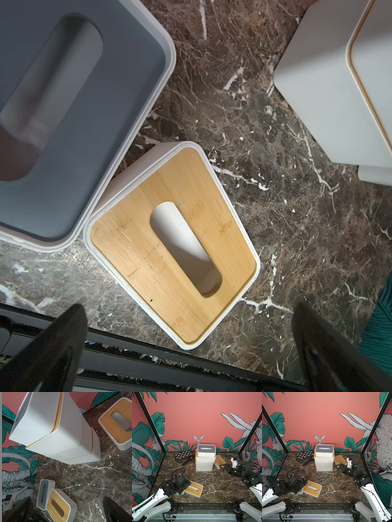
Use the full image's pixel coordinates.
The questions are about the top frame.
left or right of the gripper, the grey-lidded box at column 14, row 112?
left
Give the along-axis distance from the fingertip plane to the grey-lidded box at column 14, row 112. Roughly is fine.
9cm
